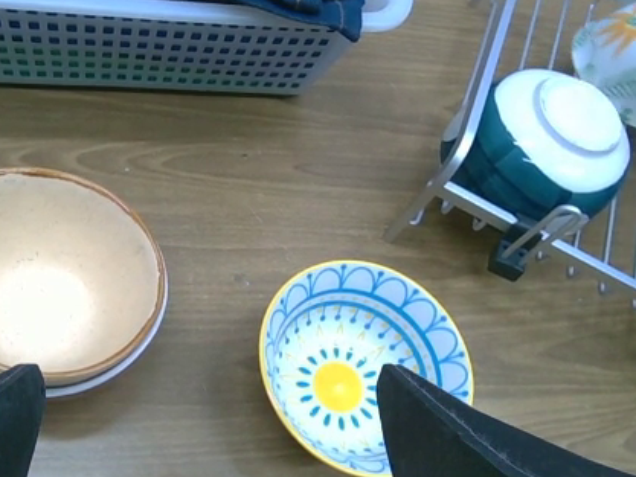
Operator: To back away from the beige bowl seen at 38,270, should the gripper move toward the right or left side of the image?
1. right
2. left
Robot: 1
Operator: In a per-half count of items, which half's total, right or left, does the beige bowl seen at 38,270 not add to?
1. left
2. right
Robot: 2
